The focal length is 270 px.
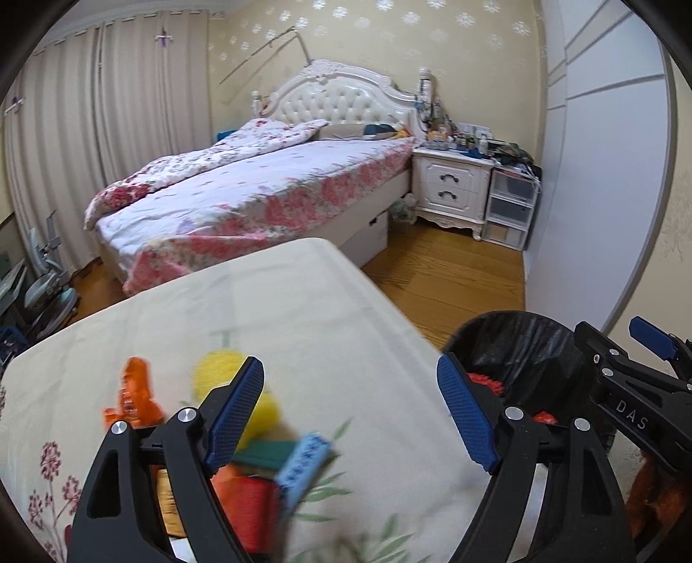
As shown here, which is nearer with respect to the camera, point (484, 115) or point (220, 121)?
point (484, 115)

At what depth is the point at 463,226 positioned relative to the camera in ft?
5.48

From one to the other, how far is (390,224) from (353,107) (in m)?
1.13

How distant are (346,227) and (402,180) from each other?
0.68 m

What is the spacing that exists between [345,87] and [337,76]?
6.01 inches

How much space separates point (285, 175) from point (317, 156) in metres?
0.38

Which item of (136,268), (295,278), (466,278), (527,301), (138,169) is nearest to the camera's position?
(295,278)

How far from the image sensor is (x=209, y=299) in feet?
0.96

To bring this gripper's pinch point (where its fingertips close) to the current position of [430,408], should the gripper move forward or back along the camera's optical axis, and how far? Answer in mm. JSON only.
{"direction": "forward", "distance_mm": 47}

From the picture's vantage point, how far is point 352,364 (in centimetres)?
21.6

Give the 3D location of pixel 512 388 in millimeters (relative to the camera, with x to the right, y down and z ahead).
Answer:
(231, 138, 307)

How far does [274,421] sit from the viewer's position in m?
0.17

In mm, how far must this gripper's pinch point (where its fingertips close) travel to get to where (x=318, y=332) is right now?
119

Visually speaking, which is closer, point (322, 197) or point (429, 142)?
point (322, 197)

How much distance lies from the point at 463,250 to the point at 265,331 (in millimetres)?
1586

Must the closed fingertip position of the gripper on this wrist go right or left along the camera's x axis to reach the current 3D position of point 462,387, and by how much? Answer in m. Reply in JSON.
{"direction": "right", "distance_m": 0.041}

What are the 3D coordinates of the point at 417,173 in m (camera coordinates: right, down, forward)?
(0.449, -0.784, 1.610)

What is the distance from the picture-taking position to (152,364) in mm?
214

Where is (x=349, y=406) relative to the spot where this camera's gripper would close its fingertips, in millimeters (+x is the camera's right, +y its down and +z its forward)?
(0, 51, 54)

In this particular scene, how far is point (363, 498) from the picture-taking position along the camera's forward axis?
0.13 metres

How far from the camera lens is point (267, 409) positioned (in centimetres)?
15.3

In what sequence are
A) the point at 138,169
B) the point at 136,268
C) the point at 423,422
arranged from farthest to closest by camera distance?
1. the point at 138,169
2. the point at 136,268
3. the point at 423,422

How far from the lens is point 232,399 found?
0.255ft

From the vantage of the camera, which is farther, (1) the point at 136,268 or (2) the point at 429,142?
(2) the point at 429,142

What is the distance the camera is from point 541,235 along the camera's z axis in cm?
116.9

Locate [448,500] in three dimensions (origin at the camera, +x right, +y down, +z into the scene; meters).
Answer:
(0.063, 0.133, 0.121)

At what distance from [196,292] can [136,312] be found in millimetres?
100
